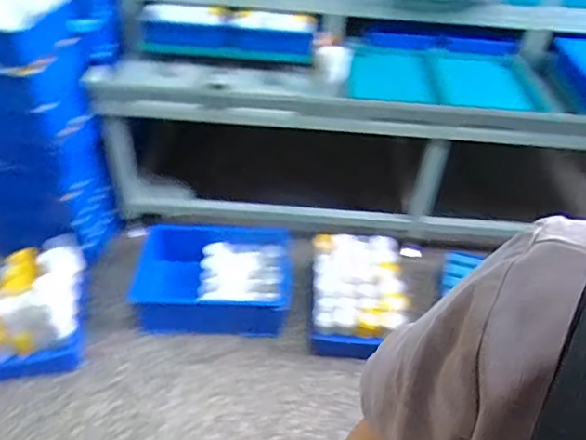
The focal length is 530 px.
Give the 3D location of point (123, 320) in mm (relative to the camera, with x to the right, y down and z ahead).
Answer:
(-556, 330, 1753)

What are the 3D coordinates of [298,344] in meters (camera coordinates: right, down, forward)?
(0.017, 0.374, 1.601)

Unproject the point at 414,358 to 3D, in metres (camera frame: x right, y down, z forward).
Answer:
(0.059, 0.068, 0.260)

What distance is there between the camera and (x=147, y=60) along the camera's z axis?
1.75 metres

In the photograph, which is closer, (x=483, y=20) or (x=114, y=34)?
(x=114, y=34)

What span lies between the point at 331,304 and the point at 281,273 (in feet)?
0.72

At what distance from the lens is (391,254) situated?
171.8cm

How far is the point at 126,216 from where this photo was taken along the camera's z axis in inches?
73.81

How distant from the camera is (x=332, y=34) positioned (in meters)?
1.70

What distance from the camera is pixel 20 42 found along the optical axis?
1328 millimetres

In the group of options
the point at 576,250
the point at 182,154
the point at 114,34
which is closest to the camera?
the point at 576,250

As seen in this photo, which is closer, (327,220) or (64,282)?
(64,282)

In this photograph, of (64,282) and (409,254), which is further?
(409,254)

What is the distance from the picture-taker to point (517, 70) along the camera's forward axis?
1847 millimetres

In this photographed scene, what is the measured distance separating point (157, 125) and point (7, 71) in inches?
18.66

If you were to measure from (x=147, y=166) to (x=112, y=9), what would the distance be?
52.4cm

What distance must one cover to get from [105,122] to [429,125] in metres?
0.98

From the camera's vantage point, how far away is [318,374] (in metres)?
1.56

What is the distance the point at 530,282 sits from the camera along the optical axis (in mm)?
210

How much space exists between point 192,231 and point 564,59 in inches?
56.20

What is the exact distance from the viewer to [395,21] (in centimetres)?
187.2

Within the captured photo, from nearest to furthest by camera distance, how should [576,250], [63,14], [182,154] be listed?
1. [576,250]
2. [63,14]
3. [182,154]

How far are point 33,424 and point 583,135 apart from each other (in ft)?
5.79
